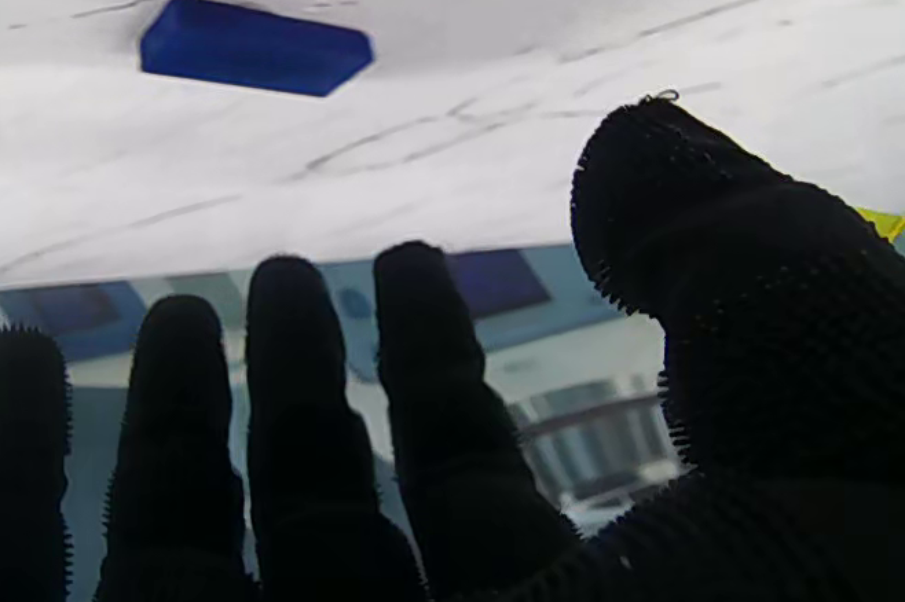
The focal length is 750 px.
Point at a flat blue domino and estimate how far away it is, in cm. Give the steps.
Location: (252, 46)
Opposite edges: (146, 31), (369, 65)
Apparent size = √((369 − 146)² + (65 − 31)²) = 226 px
True size ≈ 4.4 cm
Distance = focal length × true size ÷ apparent size = 750 × 4.4 ÷ 226 = 14.6 cm
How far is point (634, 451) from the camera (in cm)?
61.1
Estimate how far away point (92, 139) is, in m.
0.186
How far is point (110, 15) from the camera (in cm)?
13.2
